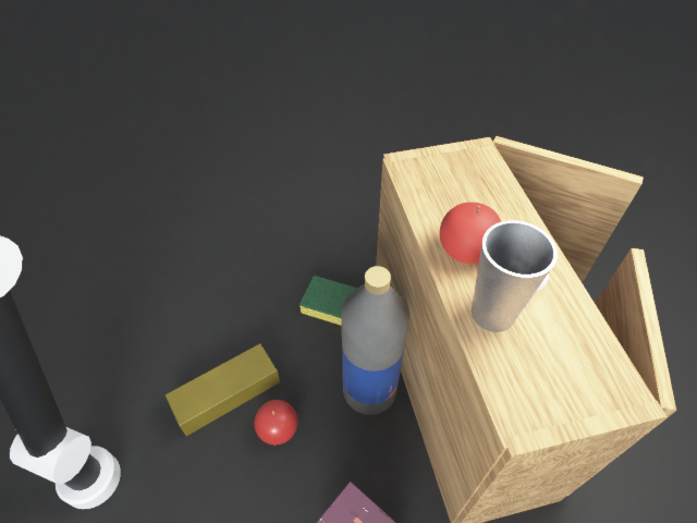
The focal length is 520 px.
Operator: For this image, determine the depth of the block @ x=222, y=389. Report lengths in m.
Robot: 0.806
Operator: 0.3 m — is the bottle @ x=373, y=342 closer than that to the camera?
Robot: no
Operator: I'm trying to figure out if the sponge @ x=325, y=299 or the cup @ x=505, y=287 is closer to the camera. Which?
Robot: cup
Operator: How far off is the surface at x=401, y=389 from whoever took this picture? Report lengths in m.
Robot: 0.853
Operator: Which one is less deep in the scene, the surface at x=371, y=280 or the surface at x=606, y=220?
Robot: surface at x=371, y=280
